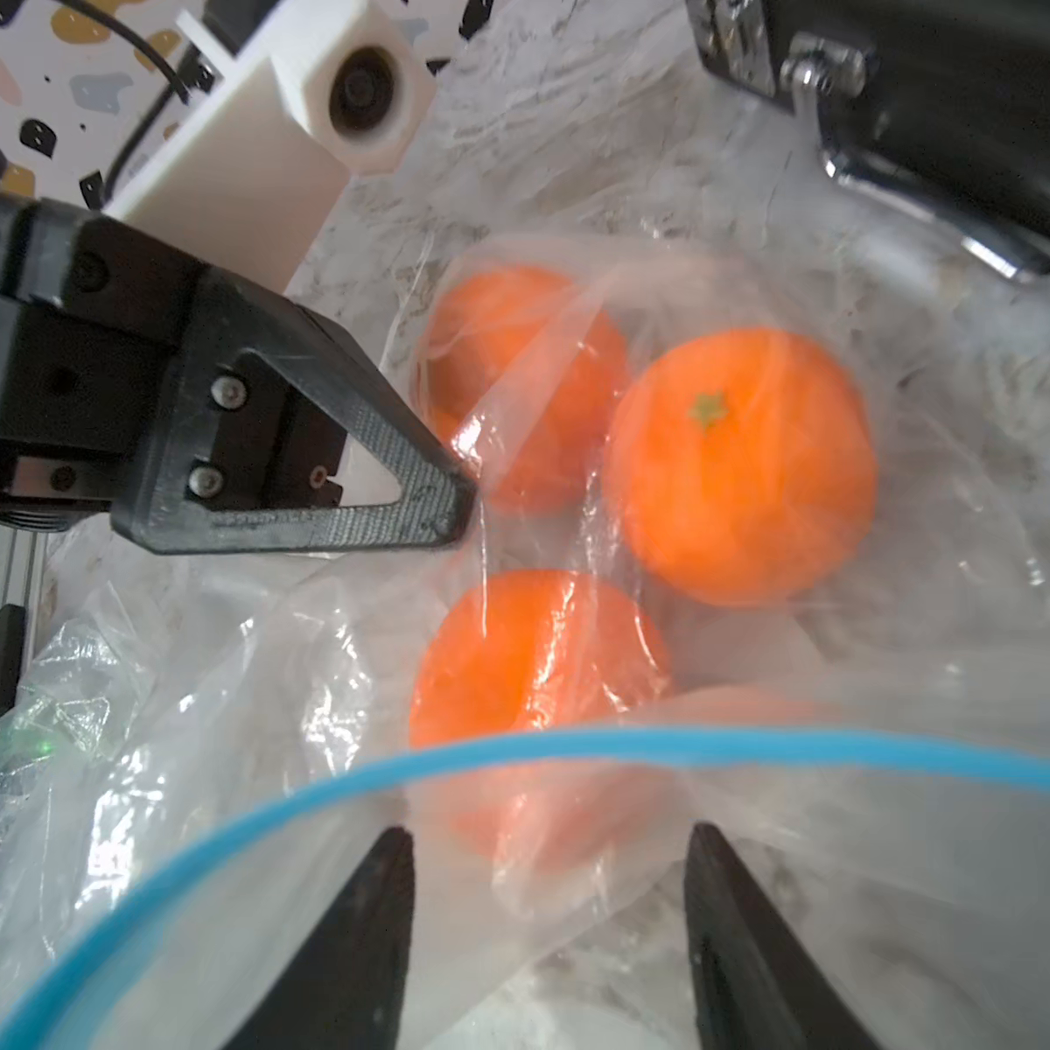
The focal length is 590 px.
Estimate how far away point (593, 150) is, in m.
0.304
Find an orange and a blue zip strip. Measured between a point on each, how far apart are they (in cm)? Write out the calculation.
Orange: pixel (739, 465), depth ≈ 13.9 cm
Blue zip strip: pixel (838, 745), depth ≈ 15.1 cm
Gap across the image ≈ 7.2 cm
Depth gap = 15.1 − 13.9 = 1.2 cm
Straight-line distance = √(gap across the image² + depth gap²) = √(7.2² + 1.2²) = 7.3 cm
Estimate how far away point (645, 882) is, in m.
0.164
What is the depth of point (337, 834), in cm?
21.6
